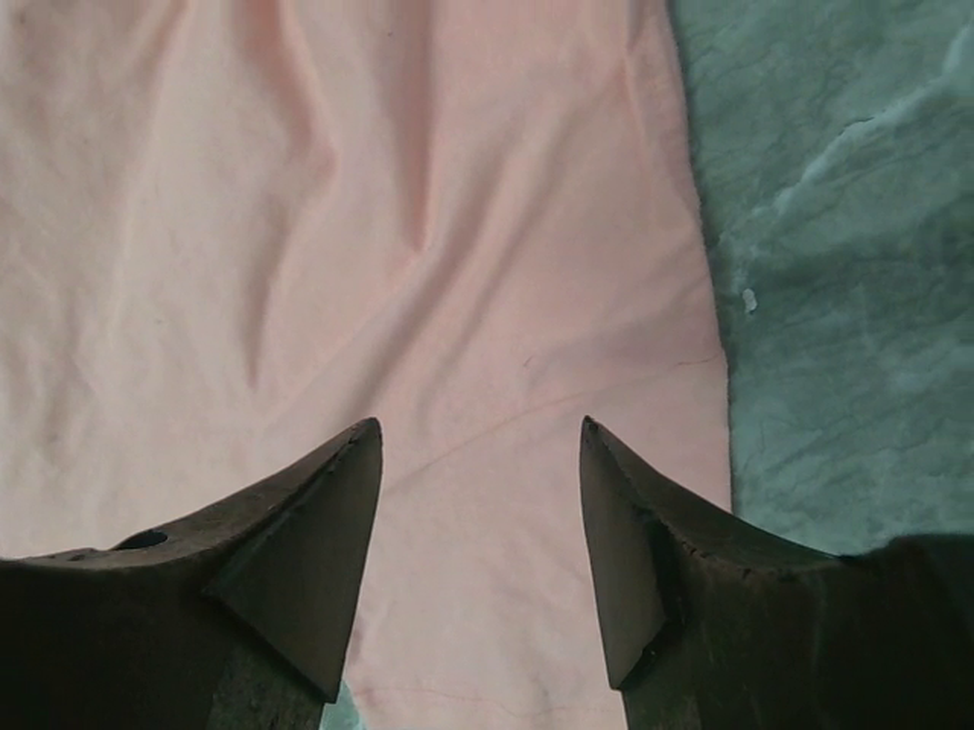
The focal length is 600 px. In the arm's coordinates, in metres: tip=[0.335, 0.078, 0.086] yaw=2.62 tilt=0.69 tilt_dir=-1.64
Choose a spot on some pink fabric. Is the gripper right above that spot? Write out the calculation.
Pink fabric: pixel (296, 219)
Going straight down, the gripper lands at: (557, 361)
Gap right in the picture ~ -0.106 m
Gap up in the picture ~ 0.050 m
Picture right, in the arm's axes = (cos(yaw), sin(yaw)) = (cos(2.62), sin(2.62)) = (-0.867, 0.498)
Picture up, in the arm's axes = (-sin(yaw), cos(yaw)) = (-0.498, -0.867)
Move = gap right * picture right + gap up * picture up = -0.106 * (-0.867, 0.498) + 0.050 * (-0.498, -0.867) = (0.067, -0.096) m
Goal = tip + move = (0.335, 0.078) + (0.067, -0.096) = (0.402, -0.018) m
Length of the move = sqrt(0.067**2 + (-0.096)**2) = 0.117 m
Lined up (within 0.02 m)? 0.117 >= 0.02, so no
